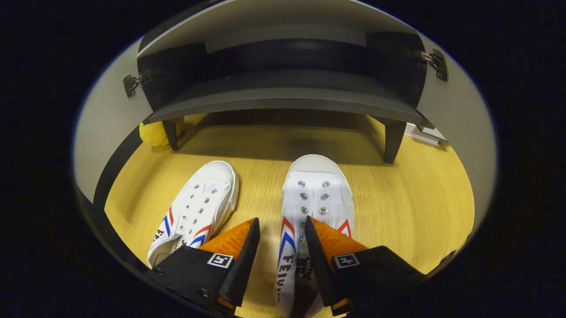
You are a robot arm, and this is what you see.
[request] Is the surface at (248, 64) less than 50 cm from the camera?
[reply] yes
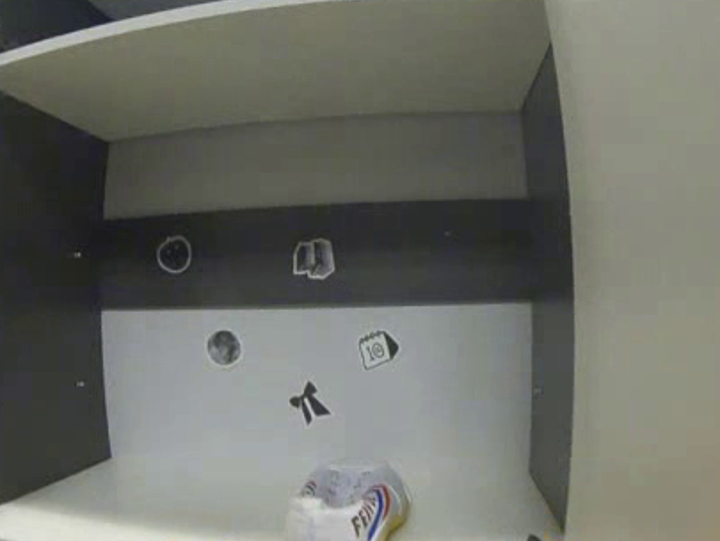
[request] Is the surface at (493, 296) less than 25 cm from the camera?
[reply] no
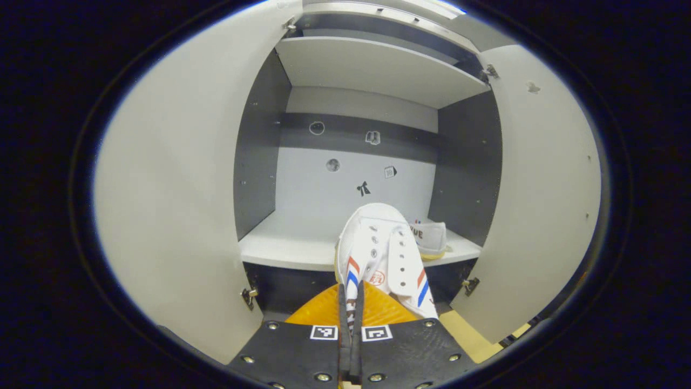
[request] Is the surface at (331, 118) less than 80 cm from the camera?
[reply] yes
